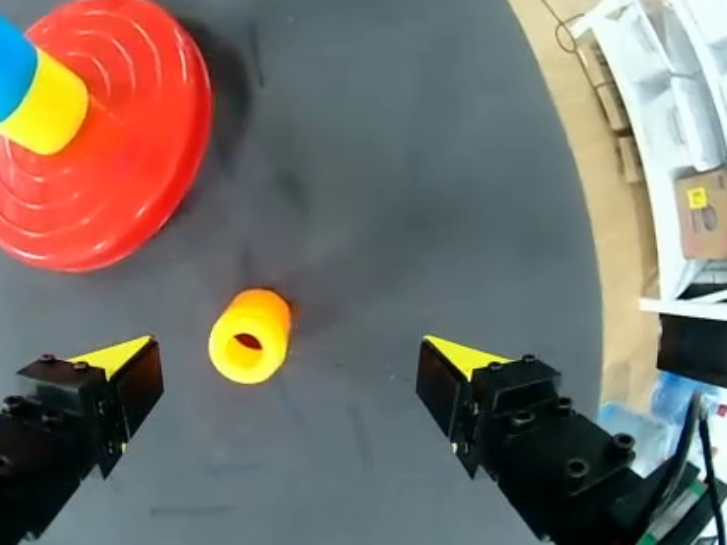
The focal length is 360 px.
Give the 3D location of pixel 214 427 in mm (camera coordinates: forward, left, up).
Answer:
(172, 76, -88)

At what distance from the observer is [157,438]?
167 mm

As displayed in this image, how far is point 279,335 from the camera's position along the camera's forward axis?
131 millimetres

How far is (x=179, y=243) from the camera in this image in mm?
163

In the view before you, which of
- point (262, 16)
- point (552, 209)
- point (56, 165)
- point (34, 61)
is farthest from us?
point (552, 209)

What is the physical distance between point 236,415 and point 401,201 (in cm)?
14.2

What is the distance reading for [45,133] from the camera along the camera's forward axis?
0.107m

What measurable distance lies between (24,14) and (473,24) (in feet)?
1.111

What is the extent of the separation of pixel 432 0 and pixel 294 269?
0.602 feet

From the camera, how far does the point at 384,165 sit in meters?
0.177

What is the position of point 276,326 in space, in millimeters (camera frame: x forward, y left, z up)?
(133, 32, -21)

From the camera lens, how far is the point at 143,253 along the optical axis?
160 millimetres

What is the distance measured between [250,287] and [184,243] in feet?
0.133

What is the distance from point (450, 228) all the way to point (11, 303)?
273 millimetres

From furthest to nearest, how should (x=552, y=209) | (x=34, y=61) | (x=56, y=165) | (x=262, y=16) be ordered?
(x=552, y=209) → (x=262, y=16) → (x=56, y=165) → (x=34, y=61)

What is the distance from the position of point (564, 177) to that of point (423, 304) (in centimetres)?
12.1

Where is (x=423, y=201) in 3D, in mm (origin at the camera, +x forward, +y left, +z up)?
(181, -32, 36)

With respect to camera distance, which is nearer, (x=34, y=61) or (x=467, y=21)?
(x=34, y=61)

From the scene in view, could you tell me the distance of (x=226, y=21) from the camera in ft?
0.514

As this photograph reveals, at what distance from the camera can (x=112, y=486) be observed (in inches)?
6.43

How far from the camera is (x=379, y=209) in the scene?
7.00 inches

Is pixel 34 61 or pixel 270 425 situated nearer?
pixel 34 61

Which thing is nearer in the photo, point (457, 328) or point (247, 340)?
point (247, 340)
